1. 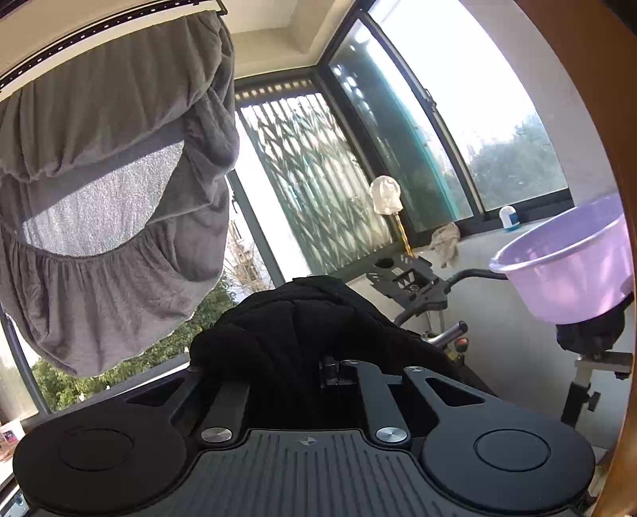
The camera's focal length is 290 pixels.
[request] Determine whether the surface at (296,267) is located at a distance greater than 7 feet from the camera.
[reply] no
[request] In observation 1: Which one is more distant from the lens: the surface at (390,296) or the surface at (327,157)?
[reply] surface at (327,157)
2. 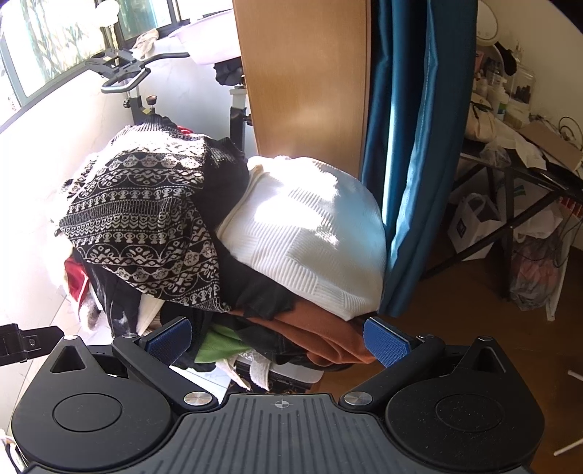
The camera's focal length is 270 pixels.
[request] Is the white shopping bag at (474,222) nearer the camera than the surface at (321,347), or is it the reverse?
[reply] surface at (321,347)
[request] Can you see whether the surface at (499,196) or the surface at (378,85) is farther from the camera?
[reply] surface at (499,196)
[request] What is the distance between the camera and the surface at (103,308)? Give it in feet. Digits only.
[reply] 1.8
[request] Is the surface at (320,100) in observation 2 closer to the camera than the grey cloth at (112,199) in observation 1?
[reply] yes
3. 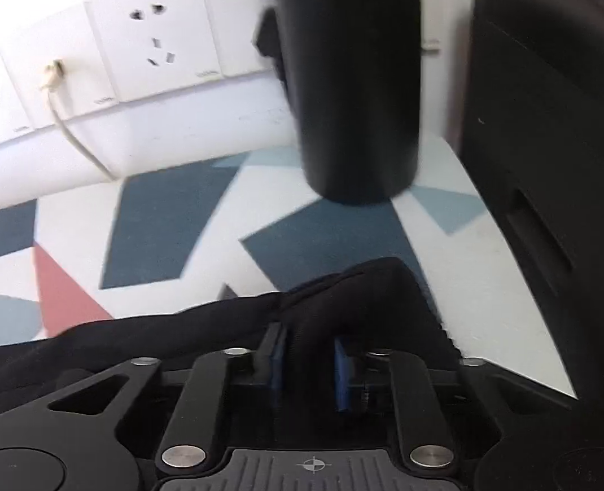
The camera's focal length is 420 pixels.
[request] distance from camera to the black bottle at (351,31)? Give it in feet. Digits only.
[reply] 0.6
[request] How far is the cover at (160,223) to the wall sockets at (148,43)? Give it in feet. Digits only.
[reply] 0.4
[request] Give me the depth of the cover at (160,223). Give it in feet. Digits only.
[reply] 0.9
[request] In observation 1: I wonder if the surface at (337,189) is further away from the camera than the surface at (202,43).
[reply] yes
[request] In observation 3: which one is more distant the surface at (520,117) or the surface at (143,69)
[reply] surface at (143,69)
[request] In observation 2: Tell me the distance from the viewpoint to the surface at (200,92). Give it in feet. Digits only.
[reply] 4.2
